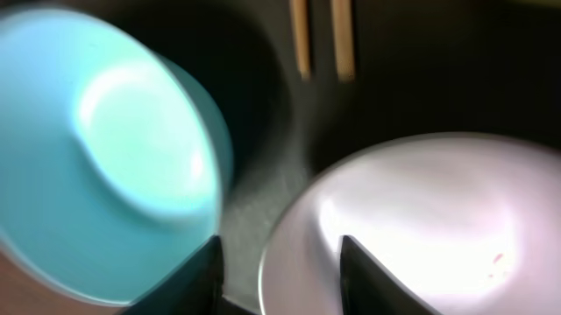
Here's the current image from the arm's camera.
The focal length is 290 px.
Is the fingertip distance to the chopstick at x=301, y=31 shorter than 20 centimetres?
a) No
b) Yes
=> b)
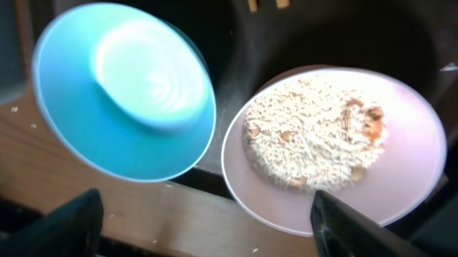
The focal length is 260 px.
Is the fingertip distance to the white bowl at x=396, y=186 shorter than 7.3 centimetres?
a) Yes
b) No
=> b)
